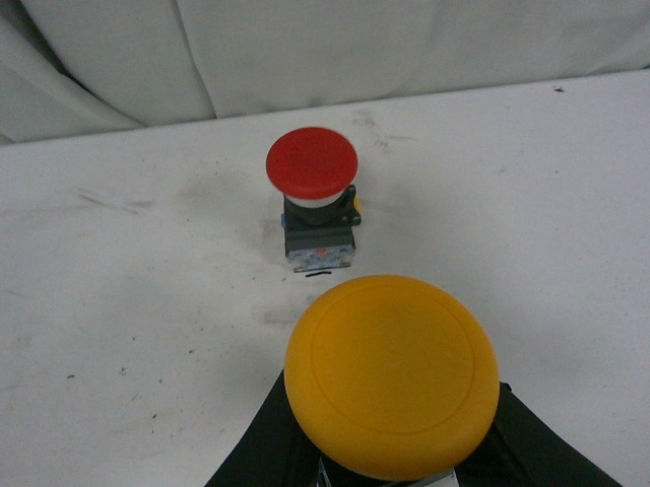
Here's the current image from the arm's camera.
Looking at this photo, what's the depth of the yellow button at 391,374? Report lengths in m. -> 0.067 m
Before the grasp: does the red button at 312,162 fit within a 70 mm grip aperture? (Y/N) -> Y
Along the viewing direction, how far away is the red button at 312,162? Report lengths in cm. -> 16.8 cm
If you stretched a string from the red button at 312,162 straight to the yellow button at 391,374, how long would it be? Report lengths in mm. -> 117 mm
